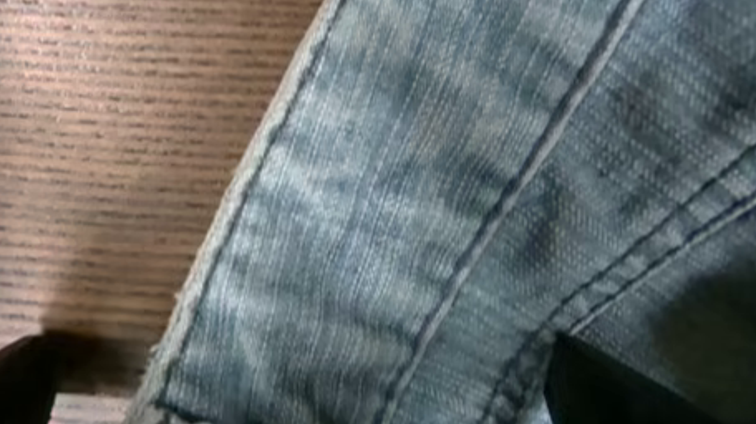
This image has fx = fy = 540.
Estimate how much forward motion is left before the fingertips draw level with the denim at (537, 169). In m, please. Close to 0.006 m.
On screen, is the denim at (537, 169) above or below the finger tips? In the picture, the denim at (537, 169) is above the finger tips.
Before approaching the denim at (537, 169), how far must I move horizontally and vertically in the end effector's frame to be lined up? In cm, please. Go 3.8 cm right and 3.6 cm up.
